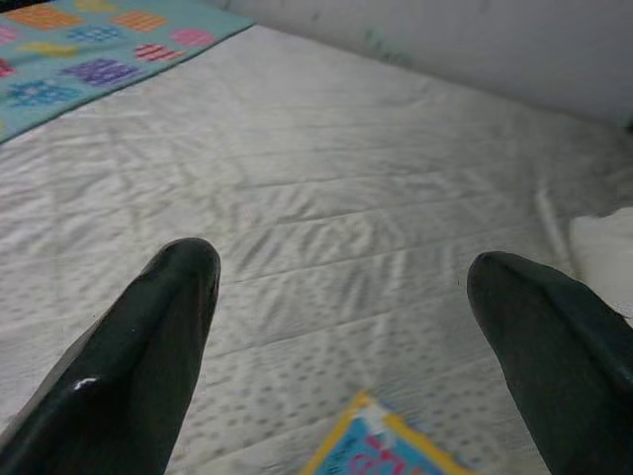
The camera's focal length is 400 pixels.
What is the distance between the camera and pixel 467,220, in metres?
0.718 m.
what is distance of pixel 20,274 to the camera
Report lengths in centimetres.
Looks like 47.9 cm.
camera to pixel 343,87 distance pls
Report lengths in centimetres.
106.6 cm.
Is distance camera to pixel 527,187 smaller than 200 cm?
yep
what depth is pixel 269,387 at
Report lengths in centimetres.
Somewhere near 42.7 cm.
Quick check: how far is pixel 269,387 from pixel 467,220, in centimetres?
Around 47.0 cm, point to point.
